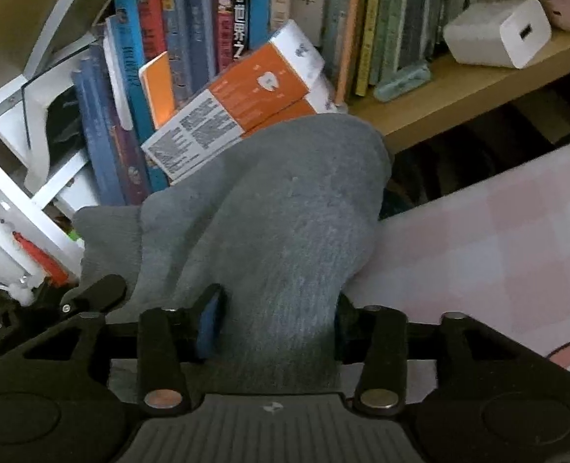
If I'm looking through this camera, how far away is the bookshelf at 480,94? It's 16.2 centimeters away.
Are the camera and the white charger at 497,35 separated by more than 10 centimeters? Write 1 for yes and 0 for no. 1
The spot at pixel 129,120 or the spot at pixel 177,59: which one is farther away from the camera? The spot at pixel 129,120, by depth.
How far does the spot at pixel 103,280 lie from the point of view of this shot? The camera is 20.2 centimeters from the spot at pixel 103,280.
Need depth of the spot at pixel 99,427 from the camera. Around 4.7 centimeters.
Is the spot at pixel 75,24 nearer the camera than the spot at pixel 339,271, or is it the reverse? The spot at pixel 339,271, I think.
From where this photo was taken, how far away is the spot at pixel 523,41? 13.7 centimeters from the camera.
